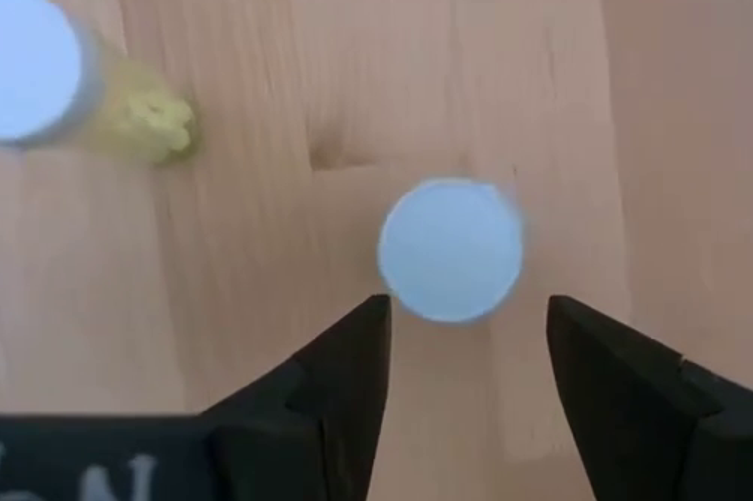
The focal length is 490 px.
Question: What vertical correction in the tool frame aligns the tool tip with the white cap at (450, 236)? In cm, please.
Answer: Up: 2.9cm.

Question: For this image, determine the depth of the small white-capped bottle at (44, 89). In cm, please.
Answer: 7.4cm.

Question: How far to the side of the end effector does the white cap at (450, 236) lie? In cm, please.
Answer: Left: 0.6cm.

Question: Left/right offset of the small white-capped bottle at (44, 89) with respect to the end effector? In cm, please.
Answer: Left: 6.9cm.

